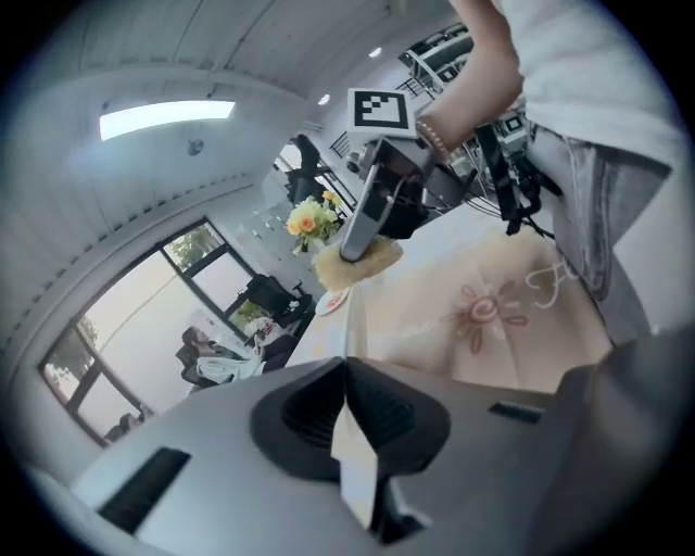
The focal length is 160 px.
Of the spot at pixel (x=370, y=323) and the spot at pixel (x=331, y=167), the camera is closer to the spot at pixel (x=370, y=323).
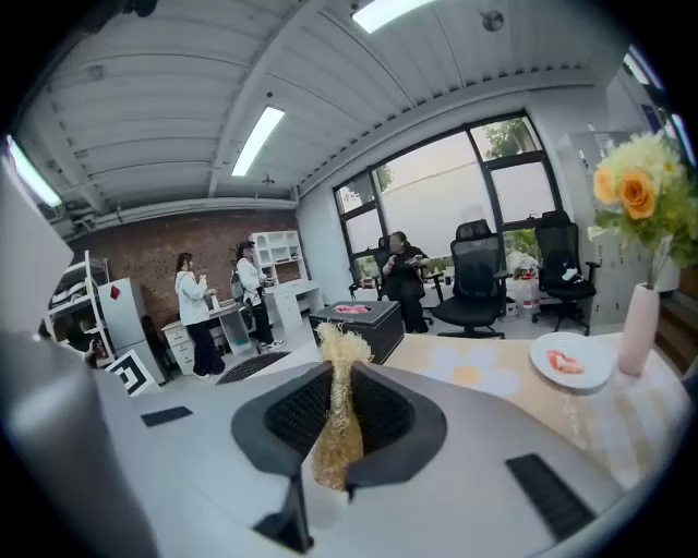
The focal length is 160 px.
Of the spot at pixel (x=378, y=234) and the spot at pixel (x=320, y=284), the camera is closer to the spot at pixel (x=378, y=234).
